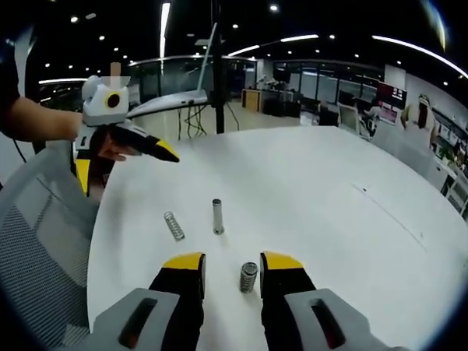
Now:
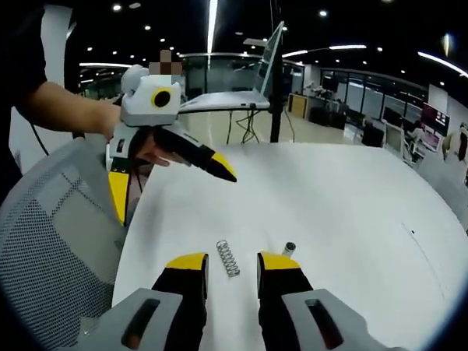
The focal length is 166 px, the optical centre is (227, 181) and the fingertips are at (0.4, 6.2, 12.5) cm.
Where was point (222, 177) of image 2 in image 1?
[166, 159]
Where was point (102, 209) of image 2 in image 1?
[73, 210]
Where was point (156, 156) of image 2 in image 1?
[113, 152]
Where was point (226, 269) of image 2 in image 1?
[174, 236]
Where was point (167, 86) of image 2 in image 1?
[116, 90]
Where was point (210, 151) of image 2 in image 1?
[155, 139]
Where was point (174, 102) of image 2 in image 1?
[123, 102]
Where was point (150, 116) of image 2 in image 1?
[105, 116]
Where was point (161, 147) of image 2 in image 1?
[117, 143]
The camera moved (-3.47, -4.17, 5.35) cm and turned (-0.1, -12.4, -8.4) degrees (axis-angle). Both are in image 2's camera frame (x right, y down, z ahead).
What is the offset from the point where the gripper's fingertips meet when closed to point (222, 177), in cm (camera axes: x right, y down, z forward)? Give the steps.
Same point in image 1: (166, 159)
Lens distortion: too large to triangulate
Depth by eye ≈ 21.9 cm
Right of the camera = (x - centre x) · depth / focal length = (222 - 227) · 21.9 / 166 = -0.7 cm
Down from the camera = (y - centre y) · depth / focal length = (177 - 181) · 21.9 / 166 = -0.5 cm
Offset = (right, down, depth) - fingertips = (-0.7, -0.5, 21.9) - (0.4, 6.2, 12.5) = (-1.1, -6.7, 9.4) cm
If I closed now, would that point be between the fingertips? no
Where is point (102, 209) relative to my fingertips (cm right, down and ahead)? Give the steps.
Same point in image 1: (73, 210)
Lens distortion: too large to triangulate
Depth by eye ≈ 20.9 cm
Right of the camera ≈ -20.2 cm
Down from the camera ≈ 4.6 cm
Offset = (right, down, depth) - fingertips = (-20.2, 4.6, 20.9) - (0.4, 6.2, 12.5) = (-20.6, -1.6, 8.4) cm
If I closed now, would that point be between the fingertips? no
